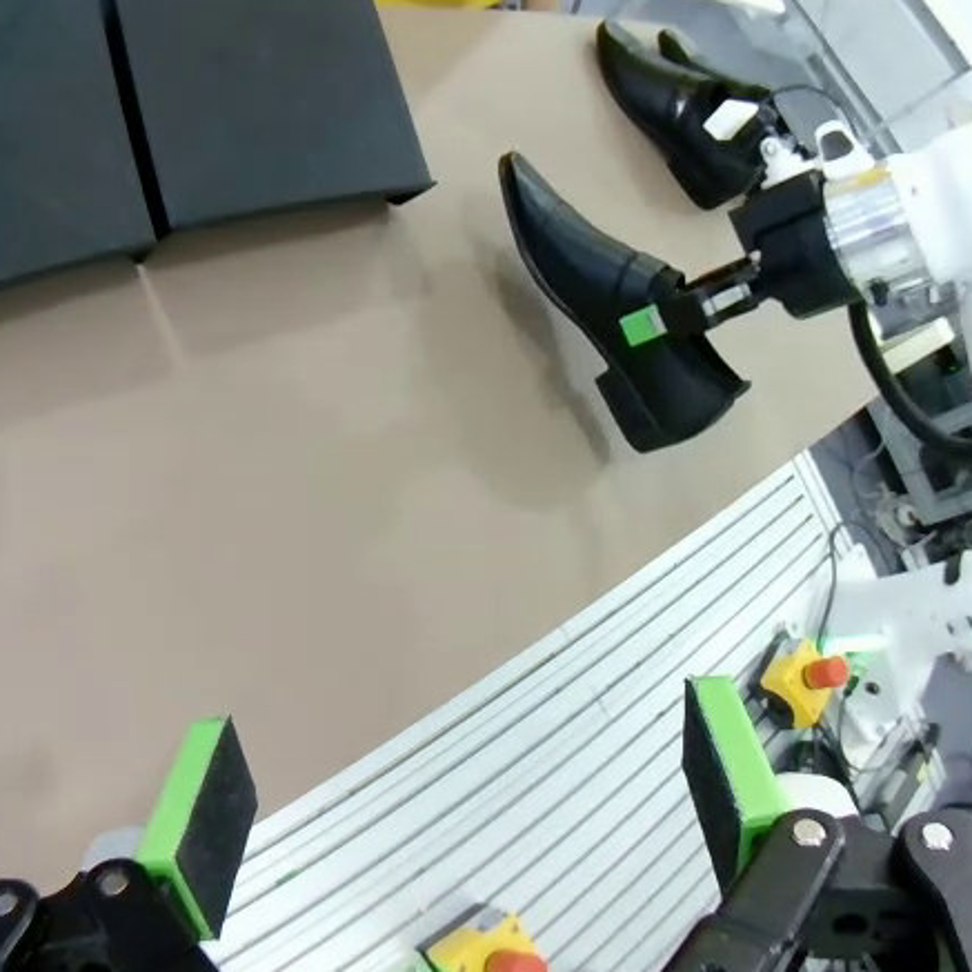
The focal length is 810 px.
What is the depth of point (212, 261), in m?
0.540
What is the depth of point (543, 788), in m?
0.710
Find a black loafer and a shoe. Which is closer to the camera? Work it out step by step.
Black loafer: pixel (668, 101), depth ≈ 82.1 cm
Shoe: pixel (668, 385), depth ≈ 58.7 cm
Compare the depths: 58.7 < 82.1
Closer to the camera: shoe
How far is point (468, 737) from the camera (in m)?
0.688
